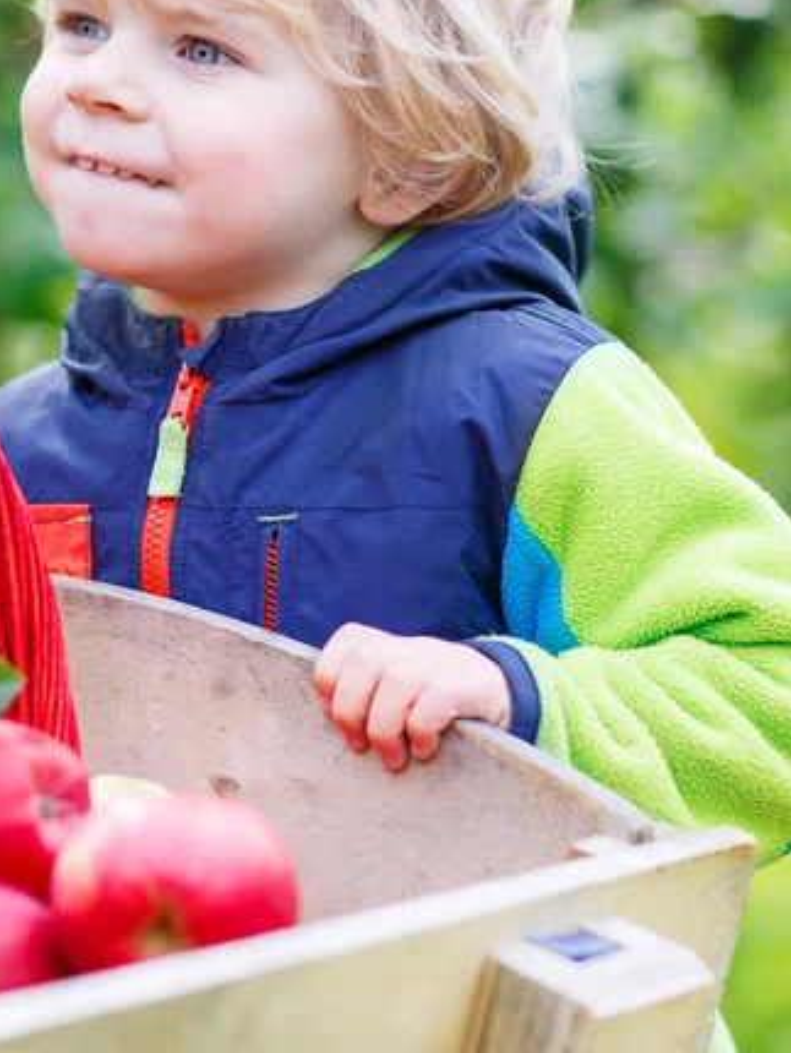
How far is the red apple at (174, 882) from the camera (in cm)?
108.4
